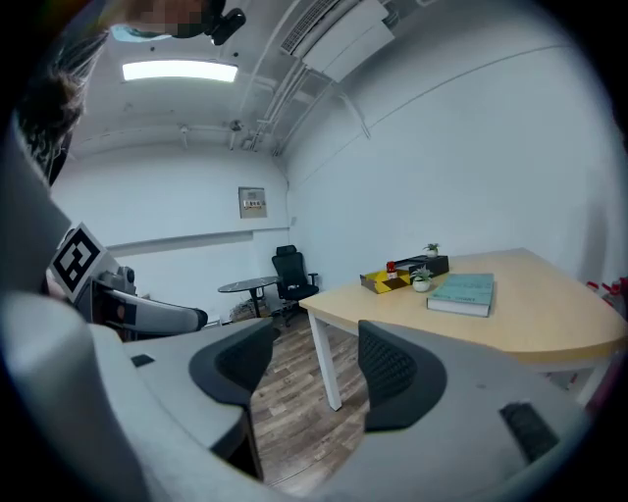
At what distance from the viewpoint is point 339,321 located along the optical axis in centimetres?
44.9

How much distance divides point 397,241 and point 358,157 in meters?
0.999

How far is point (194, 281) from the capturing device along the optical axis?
1866 mm

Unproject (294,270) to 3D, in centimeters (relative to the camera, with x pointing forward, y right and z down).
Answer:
(247.2, -34.1, 38.2)

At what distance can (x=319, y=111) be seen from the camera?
5.682 feet

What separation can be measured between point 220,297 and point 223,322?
1.337ft

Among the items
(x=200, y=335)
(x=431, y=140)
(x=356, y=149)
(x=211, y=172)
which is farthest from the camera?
(x=211, y=172)

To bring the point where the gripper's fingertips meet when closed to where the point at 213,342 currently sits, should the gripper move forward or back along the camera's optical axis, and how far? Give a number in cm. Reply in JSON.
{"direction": "back", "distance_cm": 6.1}

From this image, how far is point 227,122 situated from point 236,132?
248 millimetres

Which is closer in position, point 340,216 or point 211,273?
point 340,216

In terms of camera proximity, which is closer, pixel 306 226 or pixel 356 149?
pixel 356 149

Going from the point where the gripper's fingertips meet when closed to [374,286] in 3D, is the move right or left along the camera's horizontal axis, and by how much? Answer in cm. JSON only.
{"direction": "right", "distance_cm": 25.9}

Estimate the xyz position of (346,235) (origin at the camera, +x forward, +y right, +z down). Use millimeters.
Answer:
(1767, 388, -144)

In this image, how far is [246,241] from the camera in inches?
93.06

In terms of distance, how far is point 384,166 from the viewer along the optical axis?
1.242 metres

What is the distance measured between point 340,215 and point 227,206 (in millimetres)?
1813

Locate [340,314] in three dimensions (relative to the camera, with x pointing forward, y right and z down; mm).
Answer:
(462, 83, 222)

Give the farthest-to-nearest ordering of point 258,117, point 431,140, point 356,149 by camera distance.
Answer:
1. point 258,117
2. point 356,149
3. point 431,140

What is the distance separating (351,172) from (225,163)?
85.74 inches

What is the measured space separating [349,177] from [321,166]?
1.898 ft

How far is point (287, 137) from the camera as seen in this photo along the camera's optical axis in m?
2.268

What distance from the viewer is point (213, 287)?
6.599 ft

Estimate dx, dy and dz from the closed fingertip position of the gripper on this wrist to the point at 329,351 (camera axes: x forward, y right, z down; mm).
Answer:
(549, 79, 474)

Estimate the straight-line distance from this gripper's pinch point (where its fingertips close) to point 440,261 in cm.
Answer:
77.6

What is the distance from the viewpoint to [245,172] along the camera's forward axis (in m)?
2.356

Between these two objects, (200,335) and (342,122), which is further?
(342,122)

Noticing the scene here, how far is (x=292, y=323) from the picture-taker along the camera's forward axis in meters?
2.041
